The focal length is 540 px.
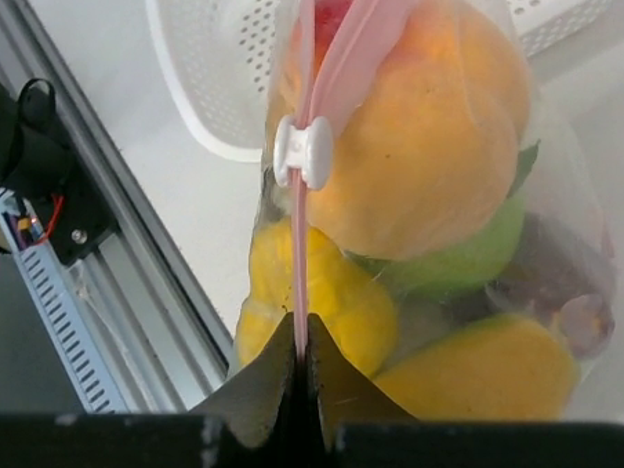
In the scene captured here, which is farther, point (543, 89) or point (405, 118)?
point (543, 89)

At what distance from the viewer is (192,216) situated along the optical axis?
1.582 ft

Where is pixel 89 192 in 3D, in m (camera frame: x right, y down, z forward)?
(-0.212, -0.039, 0.511)

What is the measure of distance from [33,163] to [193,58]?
0.573ft

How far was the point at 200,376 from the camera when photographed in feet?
1.453

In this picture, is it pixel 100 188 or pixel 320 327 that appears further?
pixel 100 188

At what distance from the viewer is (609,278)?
360 mm

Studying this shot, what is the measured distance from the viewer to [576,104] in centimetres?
40.0

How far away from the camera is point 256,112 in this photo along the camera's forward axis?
1.548 feet

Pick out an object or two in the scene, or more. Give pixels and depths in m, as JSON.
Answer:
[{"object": "pink zipper", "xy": [351, 43], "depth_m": 0.148}, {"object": "orange fruit", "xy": [435, 133], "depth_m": 0.169}]

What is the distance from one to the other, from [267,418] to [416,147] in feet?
0.357

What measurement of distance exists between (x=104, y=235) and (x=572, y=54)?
0.419 m

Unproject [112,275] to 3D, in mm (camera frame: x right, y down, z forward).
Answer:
(-185, 38, 494)

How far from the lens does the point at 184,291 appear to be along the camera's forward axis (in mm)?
474

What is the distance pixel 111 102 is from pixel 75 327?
8.82 inches

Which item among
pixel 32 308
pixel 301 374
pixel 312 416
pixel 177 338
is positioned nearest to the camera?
pixel 312 416

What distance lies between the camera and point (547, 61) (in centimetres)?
41.4

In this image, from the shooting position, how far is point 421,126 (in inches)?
6.54
